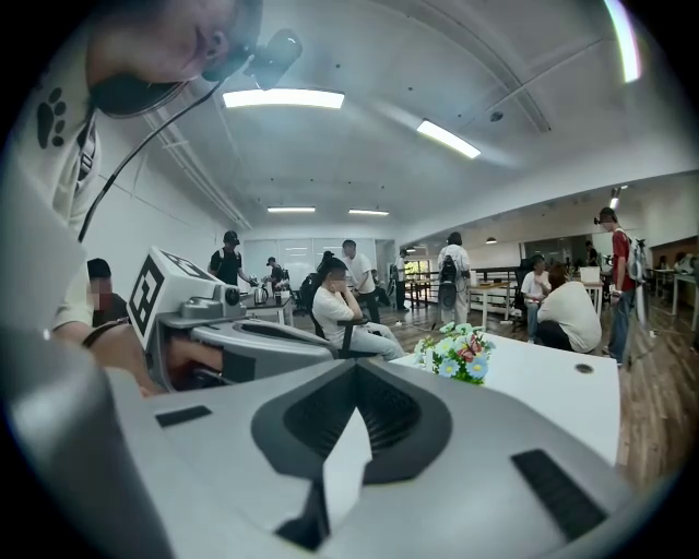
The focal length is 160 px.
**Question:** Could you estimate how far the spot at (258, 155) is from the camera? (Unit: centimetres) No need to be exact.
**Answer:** 273

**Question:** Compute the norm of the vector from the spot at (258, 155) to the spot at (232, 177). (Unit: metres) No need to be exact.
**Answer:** 0.92

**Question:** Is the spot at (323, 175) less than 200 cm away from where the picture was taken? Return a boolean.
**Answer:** false

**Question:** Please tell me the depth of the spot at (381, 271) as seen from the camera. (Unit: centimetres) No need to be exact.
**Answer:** 572

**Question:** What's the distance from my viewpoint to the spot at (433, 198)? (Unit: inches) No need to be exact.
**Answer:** 176

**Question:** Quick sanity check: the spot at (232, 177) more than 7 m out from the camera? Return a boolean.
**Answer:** false

